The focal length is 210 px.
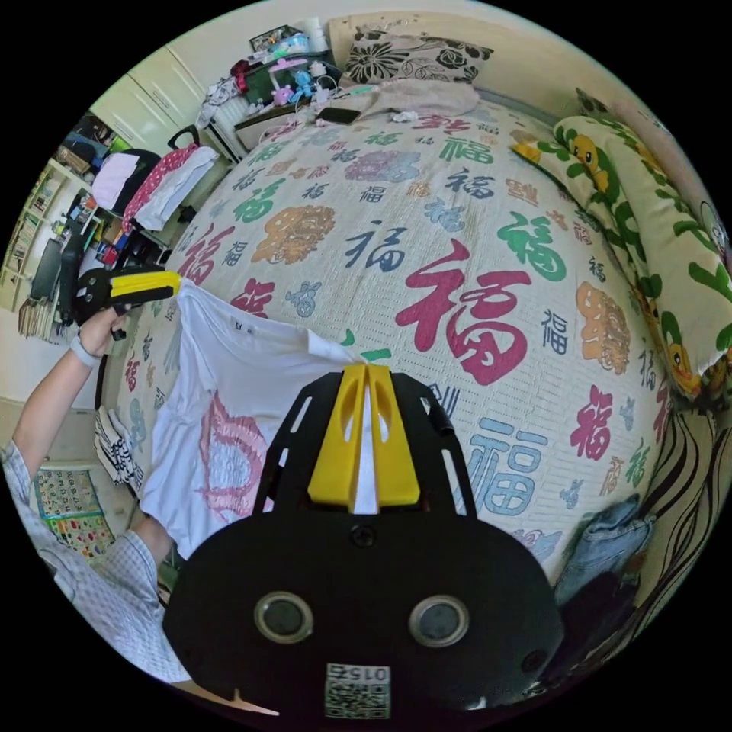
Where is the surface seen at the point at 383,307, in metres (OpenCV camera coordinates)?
(0.022, -0.096, 0.312)

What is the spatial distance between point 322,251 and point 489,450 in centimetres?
42.5

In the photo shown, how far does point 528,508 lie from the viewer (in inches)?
9.38

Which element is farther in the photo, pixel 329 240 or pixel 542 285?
pixel 329 240

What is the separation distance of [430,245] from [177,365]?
23.26 inches

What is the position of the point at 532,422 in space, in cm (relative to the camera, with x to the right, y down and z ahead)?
(24.4, 7.5, 25.7)

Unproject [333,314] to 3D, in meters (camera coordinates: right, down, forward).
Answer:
(-0.054, -0.090, 0.325)

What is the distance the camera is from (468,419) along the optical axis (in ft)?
0.90

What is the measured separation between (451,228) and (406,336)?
22.3cm

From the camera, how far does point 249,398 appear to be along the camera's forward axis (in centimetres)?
33.7

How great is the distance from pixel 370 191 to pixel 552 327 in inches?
16.95

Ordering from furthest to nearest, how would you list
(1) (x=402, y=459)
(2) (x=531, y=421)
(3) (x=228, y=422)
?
(3) (x=228, y=422) > (2) (x=531, y=421) > (1) (x=402, y=459)

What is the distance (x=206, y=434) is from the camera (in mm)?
349

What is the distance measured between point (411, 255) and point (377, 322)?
0.13m

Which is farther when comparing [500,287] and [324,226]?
[324,226]

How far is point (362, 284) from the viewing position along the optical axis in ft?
1.06

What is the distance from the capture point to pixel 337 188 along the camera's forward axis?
374 millimetres

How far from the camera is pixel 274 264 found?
14.50 inches

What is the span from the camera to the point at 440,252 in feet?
1.02

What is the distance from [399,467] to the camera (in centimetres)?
6.7

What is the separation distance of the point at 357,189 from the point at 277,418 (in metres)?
0.48

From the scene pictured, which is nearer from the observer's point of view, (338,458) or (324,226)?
(338,458)

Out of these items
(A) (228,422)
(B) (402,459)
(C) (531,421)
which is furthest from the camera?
(A) (228,422)
